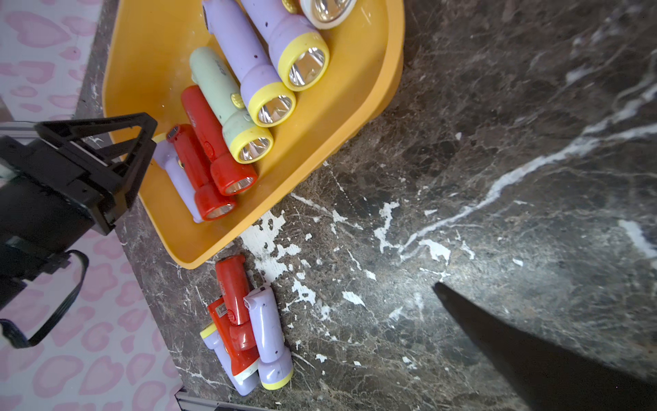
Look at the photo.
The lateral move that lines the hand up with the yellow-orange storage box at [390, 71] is 1.2 in right.
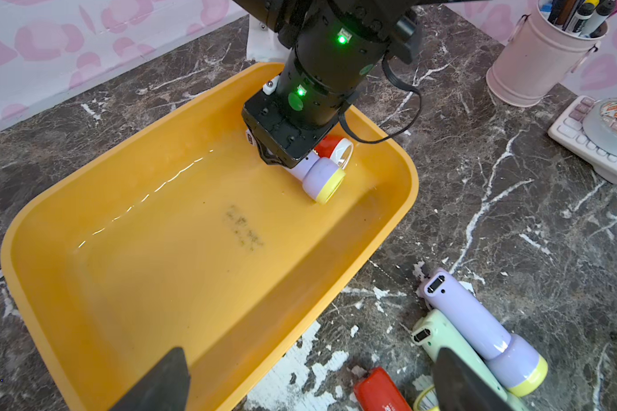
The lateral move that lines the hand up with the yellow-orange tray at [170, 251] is 6.1 in left.
